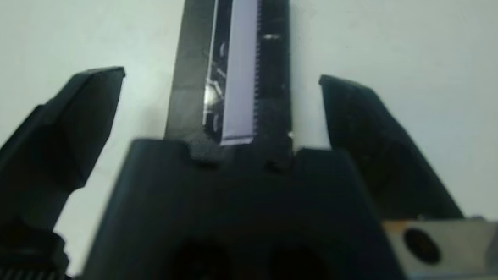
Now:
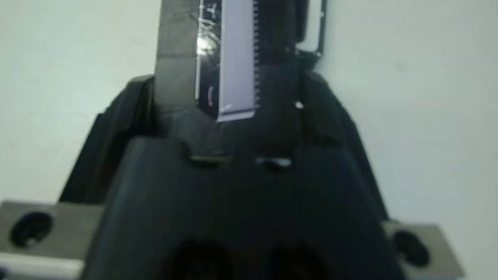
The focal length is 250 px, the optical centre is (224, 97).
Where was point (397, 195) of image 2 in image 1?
[455, 80]
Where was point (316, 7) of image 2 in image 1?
out of view
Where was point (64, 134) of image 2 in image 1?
[162, 24]
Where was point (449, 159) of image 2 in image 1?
out of view
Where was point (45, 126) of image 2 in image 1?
[145, 18]
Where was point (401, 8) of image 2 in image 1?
out of view
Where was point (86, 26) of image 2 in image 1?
out of view
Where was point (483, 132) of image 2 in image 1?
out of view
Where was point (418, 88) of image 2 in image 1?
out of view
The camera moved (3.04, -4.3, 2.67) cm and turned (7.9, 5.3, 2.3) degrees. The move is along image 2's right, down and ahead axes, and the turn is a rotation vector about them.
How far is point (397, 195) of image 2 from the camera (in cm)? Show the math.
Same point in image 1: (455, 80)
Lens distortion: small
Corrected for the turn = (455, 80) rotated by (-7.9, -5.3, -2.3) degrees = (415, 106)
Shift in y = 106 - 195 = -89 px
Pixels from centre = 106 - 97 = 9 px
Depth = (focal length × move down - pixels from centre × move ahead) / shift = (250 × (-4.3) - 9 × 2.67) / (-89) = (-1075 - 24.03) / (-89) = -1099.03 / (-89) = 12.3 cm
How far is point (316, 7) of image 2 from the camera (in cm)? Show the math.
Same point in image 1: out of view, so can't triangulate
Estimated depth ≈ 15.2 cm
